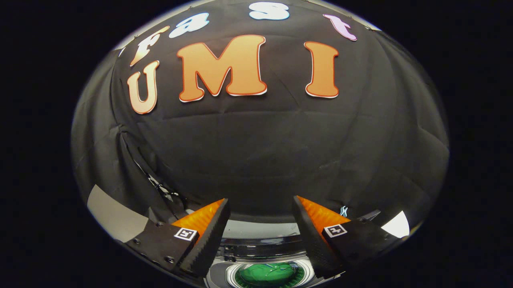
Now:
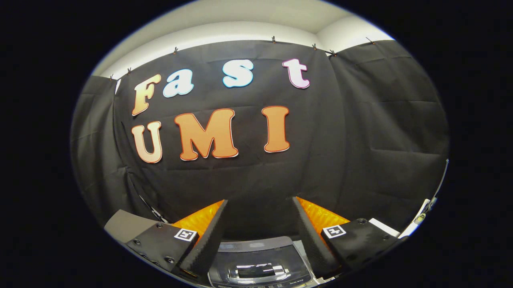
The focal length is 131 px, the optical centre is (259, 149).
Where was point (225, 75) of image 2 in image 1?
[252, 10]
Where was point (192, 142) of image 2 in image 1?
[198, 75]
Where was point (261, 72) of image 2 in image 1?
[298, 13]
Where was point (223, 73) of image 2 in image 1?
[249, 9]
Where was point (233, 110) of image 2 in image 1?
[264, 37]
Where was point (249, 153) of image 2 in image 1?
[282, 93]
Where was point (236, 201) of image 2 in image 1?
[253, 164]
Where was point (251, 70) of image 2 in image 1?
[286, 10]
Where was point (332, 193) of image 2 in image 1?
[369, 168]
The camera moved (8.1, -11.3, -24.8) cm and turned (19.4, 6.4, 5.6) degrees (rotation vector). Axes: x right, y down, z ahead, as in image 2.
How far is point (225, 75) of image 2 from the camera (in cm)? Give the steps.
Same point in image 1: (252, 10)
Lens distortion: too large to triangulate
Depth ≈ 70.7 cm
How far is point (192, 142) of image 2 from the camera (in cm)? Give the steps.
Same point in image 1: (198, 75)
Lens distortion: too large to triangulate
Depth ≈ 72.5 cm
